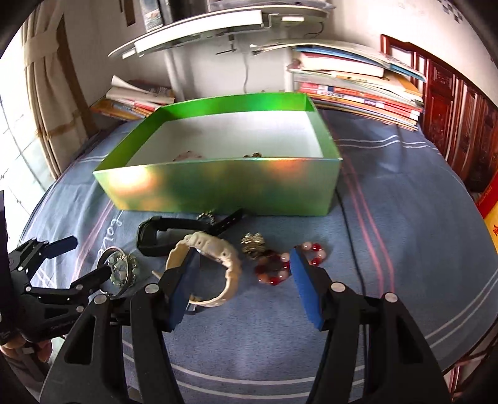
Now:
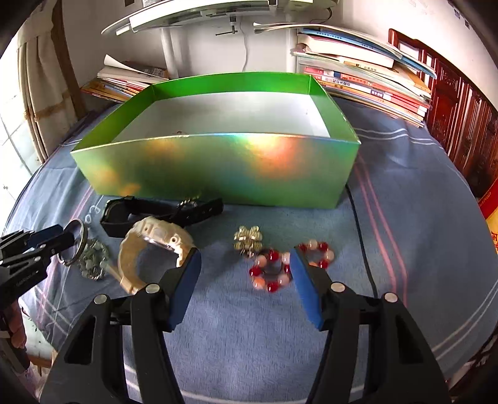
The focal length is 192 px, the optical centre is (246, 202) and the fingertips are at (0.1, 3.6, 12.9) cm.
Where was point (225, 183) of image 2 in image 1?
[233, 198]
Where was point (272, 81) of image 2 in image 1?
[270, 101]
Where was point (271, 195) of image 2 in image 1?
[271, 206]
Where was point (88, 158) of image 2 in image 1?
[110, 178]
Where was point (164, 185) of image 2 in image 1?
[181, 201]
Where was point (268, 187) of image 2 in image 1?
[268, 200]
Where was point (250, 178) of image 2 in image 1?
[253, 193]
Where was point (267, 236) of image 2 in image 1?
[269, 240]
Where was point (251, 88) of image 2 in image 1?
[251, 108]
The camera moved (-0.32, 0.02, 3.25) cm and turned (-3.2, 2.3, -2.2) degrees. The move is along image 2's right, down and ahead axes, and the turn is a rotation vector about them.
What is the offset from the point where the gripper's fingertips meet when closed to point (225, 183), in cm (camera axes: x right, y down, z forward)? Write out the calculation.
In image 1: (233, 198)
Lens distortion: small
With the camera's turn undone = (233, 198) rotated by (3.2, -2.3, 2.2) degrees = (226, 187)
Disparity in y = 187 − 183 = 4 px, too small to triangulate
Depth by eye ≈ 15.2 cm
Right of the camera = (x − centre x) × depth ÷ focal length = (225 − 246) × 15.2 ÷ 192 = -1.7 cm
Down from the camera = (y − centre y) × depth ÷ focal length = (183 − 202) × 15.2 ÷ 192 = -1.5 cm
Offset = (right, down, depth) − fingertips = (-1.7, -1.5, 15.2) − (0.1, 3.6, 12.9) = (-1.8, -5.1, 2.3) cm
Between the fingers? no
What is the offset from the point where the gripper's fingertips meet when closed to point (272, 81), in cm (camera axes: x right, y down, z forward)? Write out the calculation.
In image 1: (270, 101)
Lens distortion: too large to triangulate
Depth by eye ≈ 25.1 cm
Right of the camera ≈ 4.1 cm
Down from the camera ≈ -18.6 cm
Offset = (right, down, depth) − fingertips = (4.1, -18.6, 25.1) − (0.1, 3.6, 12.9) = (4.0, -22.2, 12.2) cm
Between the fingers? no
